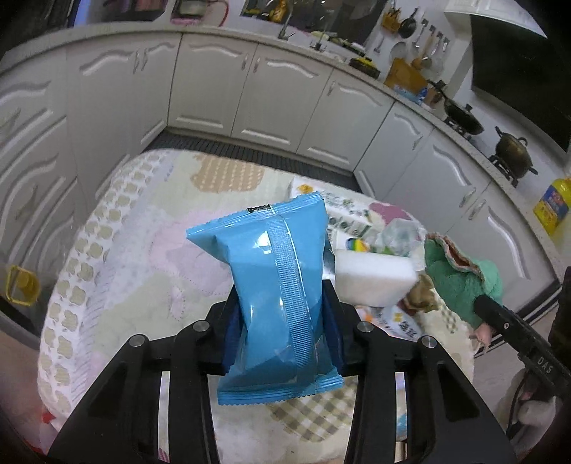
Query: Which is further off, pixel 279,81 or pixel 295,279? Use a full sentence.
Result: From the camera's viewpoint, the farther of pixel 279,81 and pixel 295,279 is pixel 279,81.
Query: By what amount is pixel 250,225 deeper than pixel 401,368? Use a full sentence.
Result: Measured from the camera, pixel 250,225 sits behind pixel 401,368 by 49 mm.
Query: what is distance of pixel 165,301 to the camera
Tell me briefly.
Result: The camera depth at pixel 165,301 is 169 mm.
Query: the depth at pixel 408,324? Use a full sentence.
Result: From the viewpoint of this photo, pixel 408,324 is 207 mm away.
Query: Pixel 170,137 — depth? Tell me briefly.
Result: The depth of pixel 170,137 is 1188 mm.
